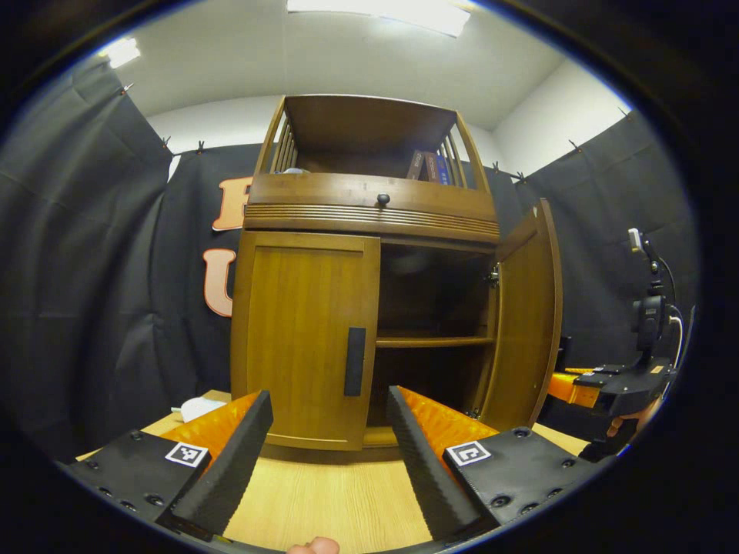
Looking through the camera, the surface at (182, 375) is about 77.2 centimetres away.
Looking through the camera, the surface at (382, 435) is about 49.4 centimetres away.
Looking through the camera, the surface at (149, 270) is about 73.6 centimetres away.
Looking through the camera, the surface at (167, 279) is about 80.9 centimetres away.
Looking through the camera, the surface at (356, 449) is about 42.2 centimetres away.
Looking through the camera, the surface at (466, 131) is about 60.8 centimetres away.
